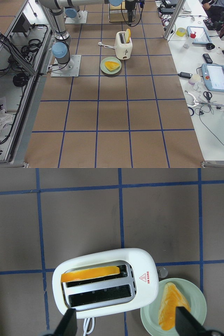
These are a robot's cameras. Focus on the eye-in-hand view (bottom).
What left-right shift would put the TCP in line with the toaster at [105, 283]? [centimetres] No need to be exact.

Around 3cm left.

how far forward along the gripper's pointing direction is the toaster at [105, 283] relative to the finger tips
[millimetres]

Something like 174mm.

